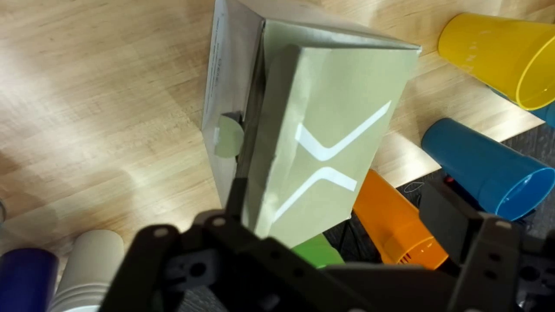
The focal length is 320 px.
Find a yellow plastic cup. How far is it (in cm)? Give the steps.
Location: (500, 48)
Endpoints: (494, 88), (504, 18)
Apparent size = √((504 - 494)² + (88 - 18)²) = 71 px
Physical size ≈ 7.7 cm
Distance from the camera = focal length · physical size / apparent size = 320 · 7.7 / 71 = 34.7 cm
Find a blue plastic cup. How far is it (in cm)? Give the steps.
Location: (505, 179)
Endpoints: (472, 195), (497, 142)
Apparent size = √((497 - 472)² + (195 - 142)²) = 59 px
Physical size ≈ 7.7 cm
Distance from the camera = focal length · physical size / apparent size = 320 · 7.7 / 59 = 41.8 cm
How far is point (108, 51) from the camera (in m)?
0.294
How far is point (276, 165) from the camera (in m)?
0.186
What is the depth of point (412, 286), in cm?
8.7
